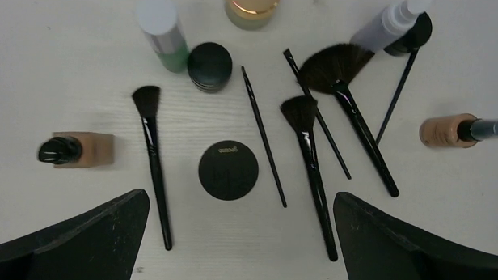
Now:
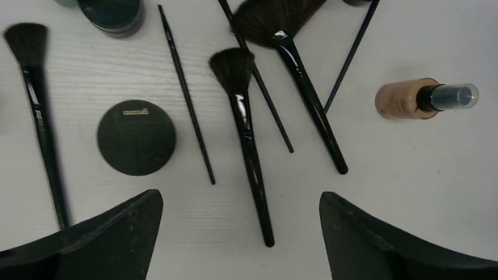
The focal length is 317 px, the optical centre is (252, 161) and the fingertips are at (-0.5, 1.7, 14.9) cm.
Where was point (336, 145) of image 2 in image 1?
[388, 171]
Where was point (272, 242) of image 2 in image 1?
[335, 257]
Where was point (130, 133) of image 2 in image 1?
[224, 167]
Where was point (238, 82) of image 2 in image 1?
[305, 122]
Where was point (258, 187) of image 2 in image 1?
[323, 209]
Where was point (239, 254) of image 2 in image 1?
[307, 267]
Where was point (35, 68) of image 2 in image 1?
[151, 118]
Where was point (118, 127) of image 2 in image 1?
[214, 162]
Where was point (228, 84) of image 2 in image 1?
[296, 124]
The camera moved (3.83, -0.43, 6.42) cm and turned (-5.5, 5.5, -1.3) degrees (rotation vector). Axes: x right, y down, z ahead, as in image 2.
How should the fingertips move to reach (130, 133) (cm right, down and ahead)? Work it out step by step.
Match in image 1: (224, 167)
Lens distortion: small
Without the rotation = (224, 167) rotated by (5.5, -5.5, 1.3) degrees = (193, 135)
Disparity in x = 193 - 130 = 63 px
Pixels from centre = 193 - 252 = -59 px
Depth = (focal length * move right - pixels from centre * move ahead) / disparity = (317 * 3.83 - (-59) * 6.42) / 63 = (1214.11 - (-378.78)) / 63 = 1592.89 / 63 = 25.3 cm
Right of the camera = (x - centre x) * depth / focal length = (130 - 252) * 25.3 / 317 = -9.7 cm
Down from the camera = (y - centre y) * depth / focal length = (133 - 161) * 25.3 / 317 = -2.2 cm
From the fingertips = (right, down, depth) - fingertips = (-9.7, -2.2, 25.3) - (-0.5, 1.7, 14.9) = (-9.2, -3.9, 10.4) cm
Is that point where the fingertips would close? no
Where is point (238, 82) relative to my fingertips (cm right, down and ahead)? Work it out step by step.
Match in image 1: (305, 122)
Lens distortion: small
Without the rotation = (305, 122) rotated by (5.5, -5.5, 1.3) degrees = (276, 92)
Disparity in x = 276 - 238 = 38 px
Pixels from centre = 276 - 252 = 24 px
Depth = (focal length * move right - pixels from centre * move ahead) / disparity = (317 * 3.83 - 24 * 6.42) / 38 = (1214.11 - 154.08) / 38 = 1060.03 / 38 = 27.9 cm
Right of the camera = (x - centre x) * depth / focal length = (238 - 252) * 27.9 / 317 = -1.2 cm
Down from the camera = (y - centre y) * depth / focal length = (82 - 161) * 27.9 / 317 = -7.0 cm
From the fingertips = (right, down, depth) - fingertips = (-1.2, -7.0, 27.9) - (-0.5, 1.7, 14.9) = (-0.7, -8.7, 13.0) cm
Is that point where the fingertips would close? no
